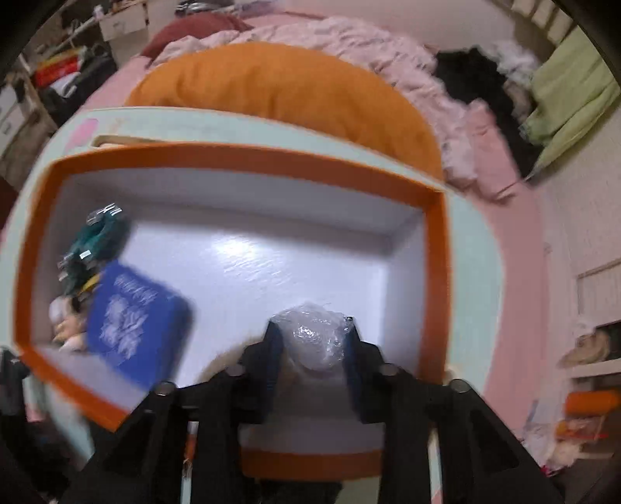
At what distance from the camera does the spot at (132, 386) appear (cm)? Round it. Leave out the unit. 12
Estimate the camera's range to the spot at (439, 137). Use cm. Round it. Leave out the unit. 40
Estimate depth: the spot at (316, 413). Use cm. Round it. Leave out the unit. 13
